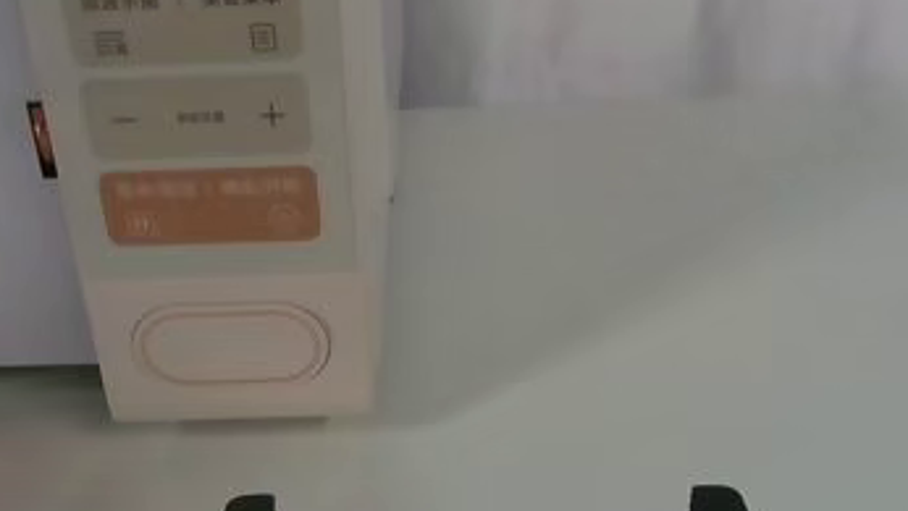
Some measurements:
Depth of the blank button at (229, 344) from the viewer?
11.8 in
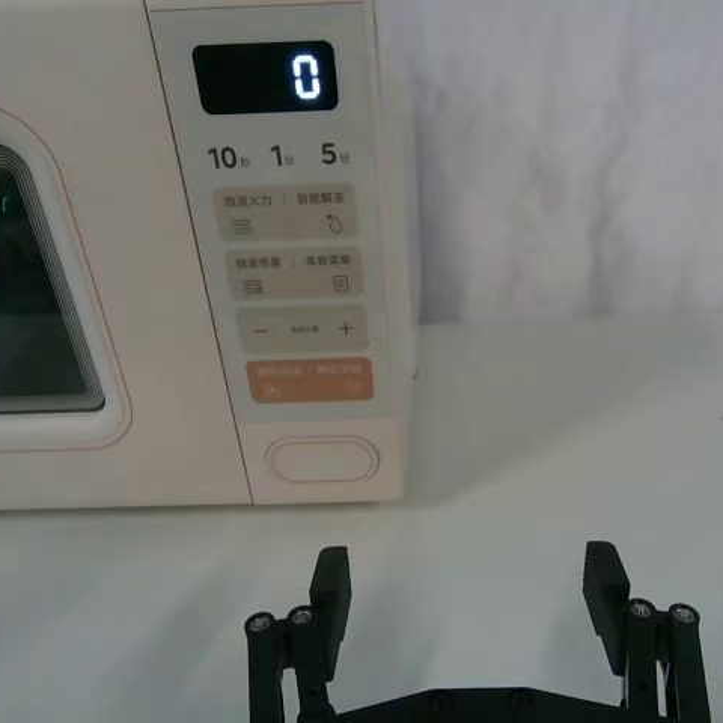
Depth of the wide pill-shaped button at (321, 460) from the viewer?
11.8 in
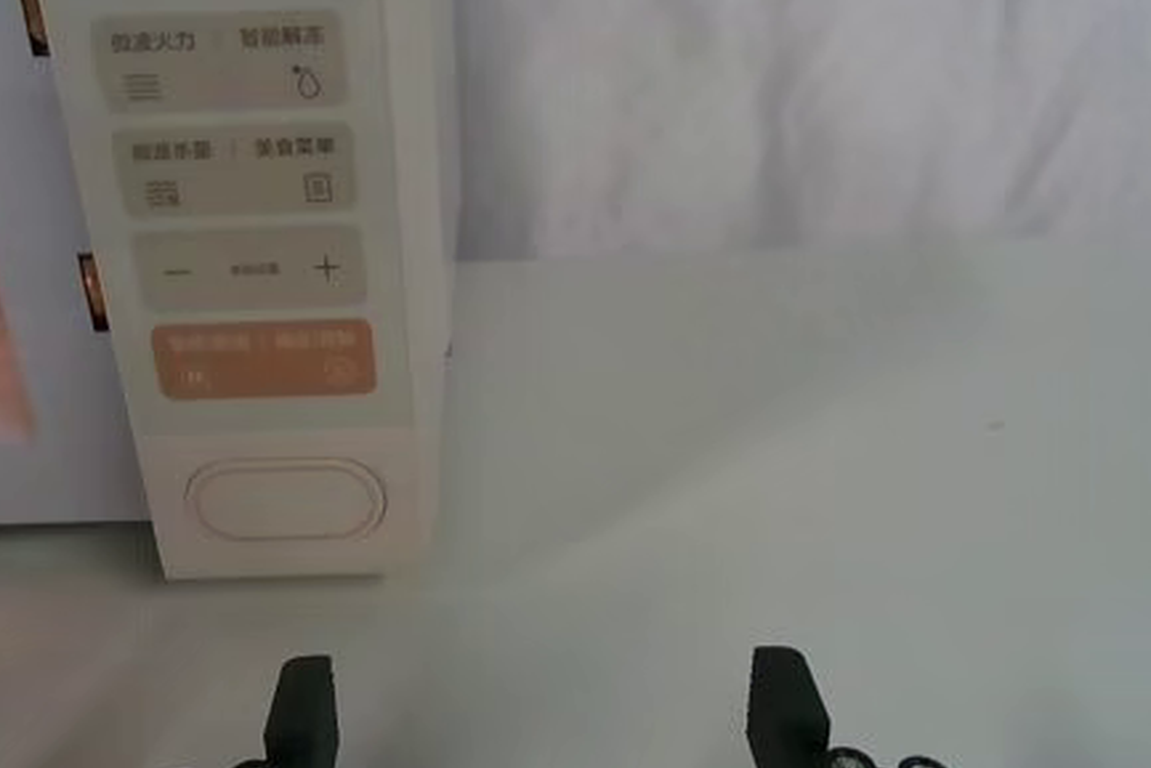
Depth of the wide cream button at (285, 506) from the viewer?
11.9 in
